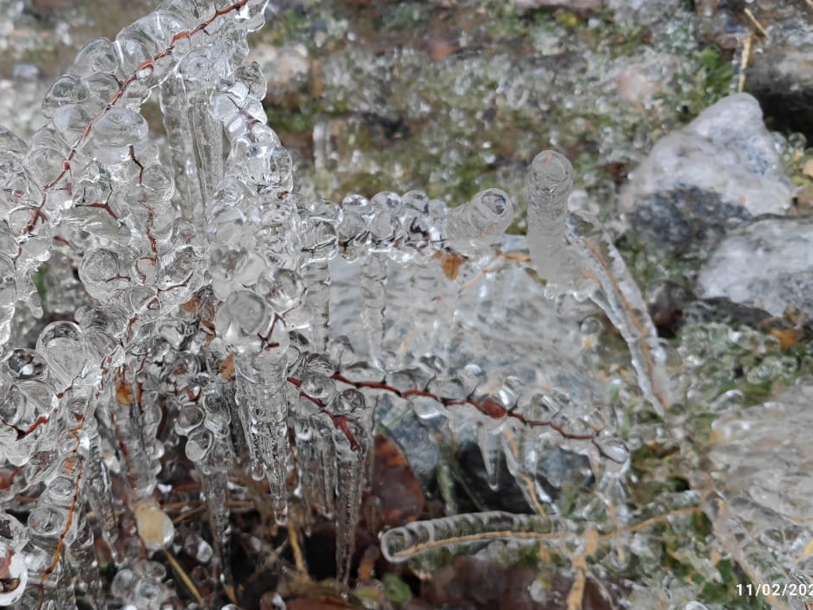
**Question:** Need the ice-covered stem located at (489, 412)'s length. [meters] Round it. Reply in plain English.
**Answer:** Around 0.11 m long.

**Question:** Using depth, how far is the ice-covered stem located at (489, 412) from the stone located at (706, 179)? [meters] Round it. Reply in plain English.
**Answer:** It comes to 0.17 m.

**Question:** Give me the depth of the ice-covered stem located at (489, 412). [meters] Round it. Reply in plain English.
**Answer:** The ice-covered stem located at (489, 412) sits about 0.37 m away.

